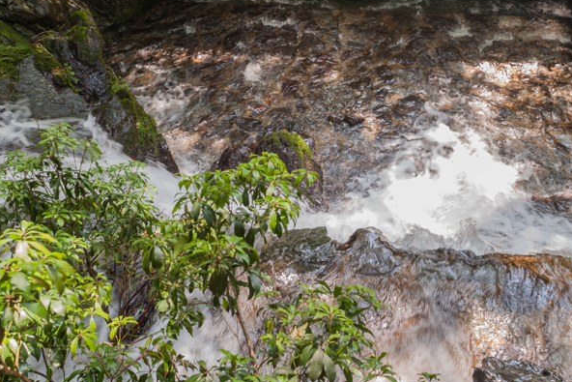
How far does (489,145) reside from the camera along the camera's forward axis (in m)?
7.00

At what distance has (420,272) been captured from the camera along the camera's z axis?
4.95 m

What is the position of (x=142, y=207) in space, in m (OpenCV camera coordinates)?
(-0.91, 0.09, 3.22)

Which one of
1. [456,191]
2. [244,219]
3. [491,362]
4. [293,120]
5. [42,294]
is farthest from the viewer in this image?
[293,120]

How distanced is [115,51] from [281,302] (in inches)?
273

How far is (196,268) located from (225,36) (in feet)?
26.1

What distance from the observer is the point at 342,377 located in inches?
152

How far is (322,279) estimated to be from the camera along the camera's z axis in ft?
16.3

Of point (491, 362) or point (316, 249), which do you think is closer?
point (491, 362)

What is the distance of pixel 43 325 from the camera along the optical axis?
1.98m

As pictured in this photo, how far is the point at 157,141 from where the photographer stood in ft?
22.0

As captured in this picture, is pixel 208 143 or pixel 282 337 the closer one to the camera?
pixel 282 337

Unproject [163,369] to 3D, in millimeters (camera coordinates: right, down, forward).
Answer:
(-560, 813, 2418)

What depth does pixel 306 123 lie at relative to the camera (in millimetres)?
7571

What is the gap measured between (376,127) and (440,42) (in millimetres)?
2921

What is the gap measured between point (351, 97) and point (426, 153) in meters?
1.72

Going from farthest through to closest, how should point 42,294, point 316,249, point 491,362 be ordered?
point 316,249
point 491,362
point 42,294

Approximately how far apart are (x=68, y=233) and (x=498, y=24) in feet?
30.4

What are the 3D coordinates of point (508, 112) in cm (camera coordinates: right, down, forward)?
(348, -123, 751)

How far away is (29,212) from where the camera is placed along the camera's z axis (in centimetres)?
312

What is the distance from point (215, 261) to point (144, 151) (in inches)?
172

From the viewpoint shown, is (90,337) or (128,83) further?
(128,83)

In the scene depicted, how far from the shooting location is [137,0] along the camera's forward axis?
10281 mm
